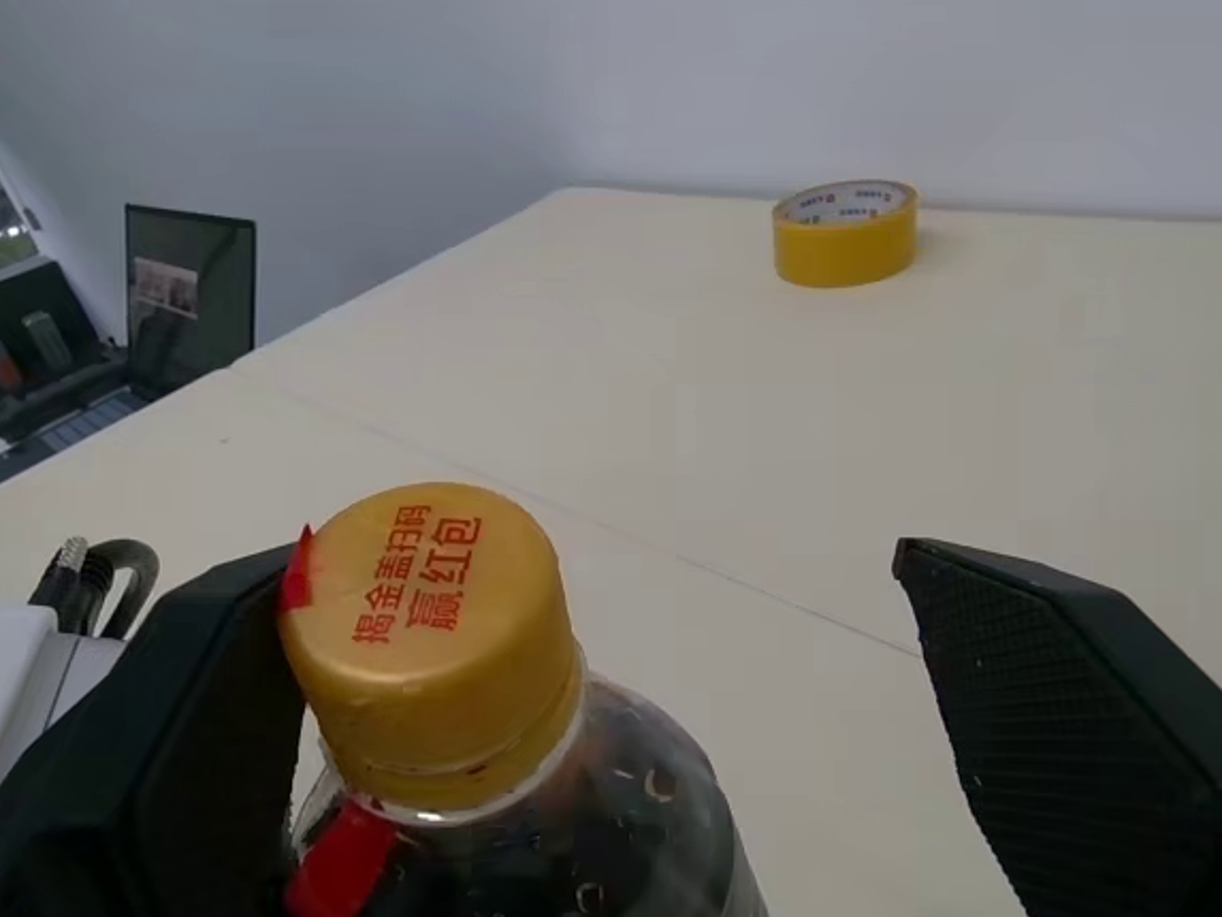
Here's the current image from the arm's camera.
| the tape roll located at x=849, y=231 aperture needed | 8.9 cm |
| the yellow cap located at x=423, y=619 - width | 2.6 cm |
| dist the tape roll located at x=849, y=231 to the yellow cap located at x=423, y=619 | 53.1 cm |
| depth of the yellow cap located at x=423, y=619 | 7.8 cm |
